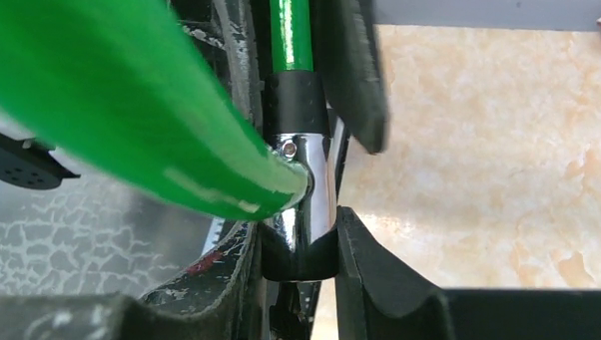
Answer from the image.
the point at (398,181) vs the point at (513,263), which is further away
1: the point at (398,181)
2: the point at (513,263)
1

What's the extra depth of the point at (96,286) beyond the point at (192,12)?
1: 32.8 centimetres
2: 64.5 centimetres
1

Can you tell how far the point at (483,138) is from the camera?
1: 49.2 centimetres
2: 23.9 centimetres
1

What is the Euclidean distance between the point at (483,138) and the point at (192,12)?
1: 42.0 centimetres
2: 79.8 centimetres
1

Estimate depth: the point at (375,165).
1: 7.0 centimetres
2: 26.1 centimetres
3: 50.3 centimetres
4: 13.6 centimetres
3

Judging from the image, how far is the point at (96,286) from the point at (513,263)?
1: 89.1 centimetres
2: 44.1 centimetres
3: 180.0 centimetres
4: 363.6 centimetres
2

how far away is the point at (509,174) from the camera in this shot
1: 80.1 centimetres
2: 46.5 centimetres
2

